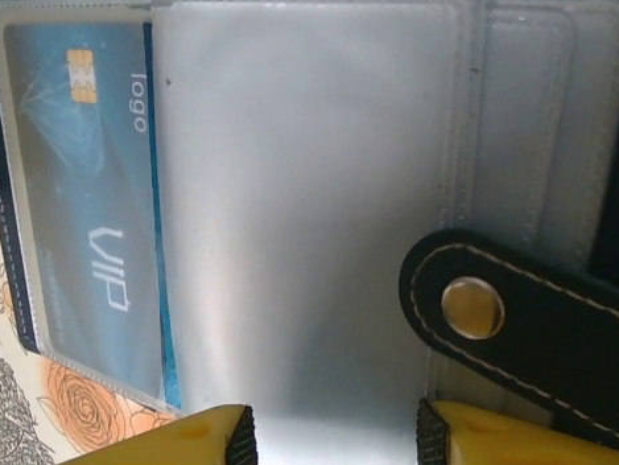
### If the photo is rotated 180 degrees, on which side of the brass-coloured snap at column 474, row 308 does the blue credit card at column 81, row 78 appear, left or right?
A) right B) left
A

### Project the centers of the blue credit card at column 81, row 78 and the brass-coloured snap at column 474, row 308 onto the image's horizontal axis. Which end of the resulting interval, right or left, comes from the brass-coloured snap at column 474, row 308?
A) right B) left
A

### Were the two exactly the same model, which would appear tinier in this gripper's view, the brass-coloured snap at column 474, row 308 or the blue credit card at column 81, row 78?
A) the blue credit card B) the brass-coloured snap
A

